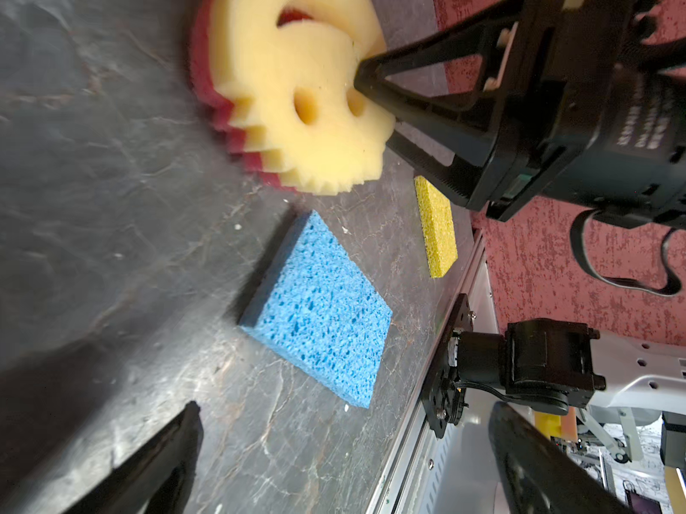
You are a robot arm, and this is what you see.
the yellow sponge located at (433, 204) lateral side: right
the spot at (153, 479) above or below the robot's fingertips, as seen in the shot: below
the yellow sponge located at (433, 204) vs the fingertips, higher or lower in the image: higher
